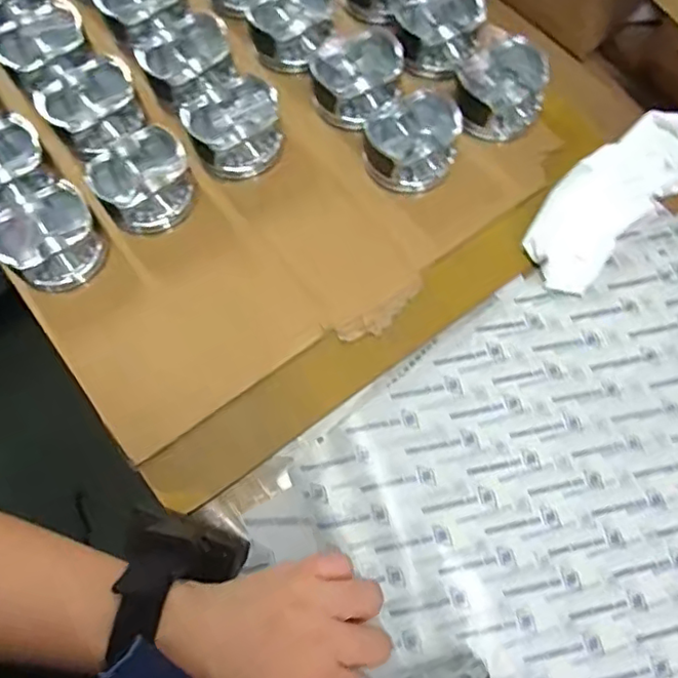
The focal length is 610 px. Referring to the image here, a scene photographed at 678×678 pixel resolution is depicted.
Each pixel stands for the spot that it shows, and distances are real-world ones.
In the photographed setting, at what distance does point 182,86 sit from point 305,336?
25.8cm

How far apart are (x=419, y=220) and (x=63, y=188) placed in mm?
301

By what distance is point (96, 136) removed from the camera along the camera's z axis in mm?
563

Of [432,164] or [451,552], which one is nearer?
[451,552]

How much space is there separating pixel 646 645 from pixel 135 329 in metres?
0.47

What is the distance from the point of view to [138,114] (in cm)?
58.0

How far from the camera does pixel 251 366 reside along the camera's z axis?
50.6 cm

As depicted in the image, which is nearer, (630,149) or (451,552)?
(451,552)

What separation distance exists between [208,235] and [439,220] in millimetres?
204

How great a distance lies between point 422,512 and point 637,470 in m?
0.17

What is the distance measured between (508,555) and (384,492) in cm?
10.3

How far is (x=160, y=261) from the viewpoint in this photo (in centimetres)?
54.2

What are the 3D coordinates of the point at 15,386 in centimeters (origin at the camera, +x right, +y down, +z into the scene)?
(-63.3, 9.4, 121.1)

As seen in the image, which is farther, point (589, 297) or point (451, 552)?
point (589, 297)

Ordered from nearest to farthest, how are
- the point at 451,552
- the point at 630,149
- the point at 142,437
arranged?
the point at 451,552 < the point at 142,437 < the point at 630,149

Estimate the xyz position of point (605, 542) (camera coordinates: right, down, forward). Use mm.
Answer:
(200, 152, 443)

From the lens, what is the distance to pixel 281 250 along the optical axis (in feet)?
1.77

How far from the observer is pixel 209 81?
0.58 m

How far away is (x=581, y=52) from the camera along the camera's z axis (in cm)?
62.1

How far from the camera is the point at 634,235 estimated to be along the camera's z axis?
1.792 feet

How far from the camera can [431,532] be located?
0.44 meters

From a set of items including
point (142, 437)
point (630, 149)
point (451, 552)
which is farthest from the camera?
point (630, 149)

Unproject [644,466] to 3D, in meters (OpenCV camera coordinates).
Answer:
(0.239, 0.099, 0.466)
